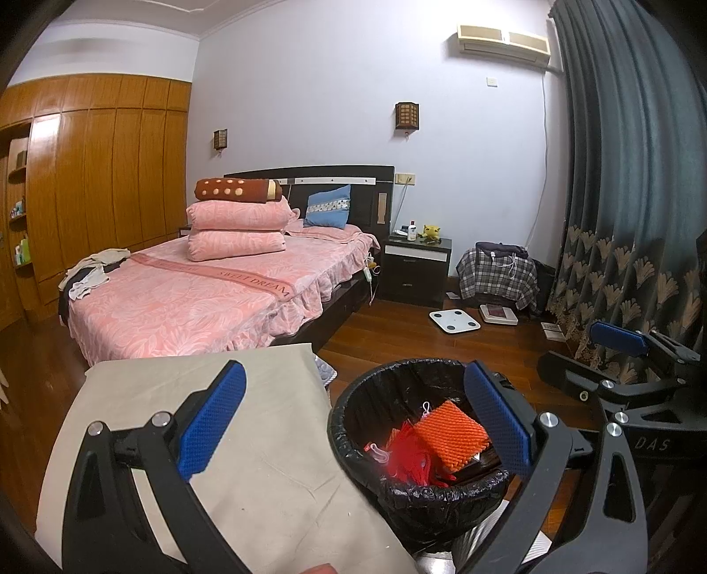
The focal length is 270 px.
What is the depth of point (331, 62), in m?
1.935
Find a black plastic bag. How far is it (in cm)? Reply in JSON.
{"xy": [425, 517], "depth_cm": 24.9}
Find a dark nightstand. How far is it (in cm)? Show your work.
Position in the image: (413, 268)
Edges: (381, 264), (447, 274)
Size in pixels = sqrt((447 - 381)^2 + (274 - 264)^2) = 67 px
Actual size ≈ 49.7 cm
Depth = focal length * actual size / size in pixels = 270 * 49.7 / 67 = 200.3 cm
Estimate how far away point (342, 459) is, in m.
0.327
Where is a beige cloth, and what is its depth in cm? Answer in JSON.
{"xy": [273, 489], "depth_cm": 28.1}
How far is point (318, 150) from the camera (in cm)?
228.7
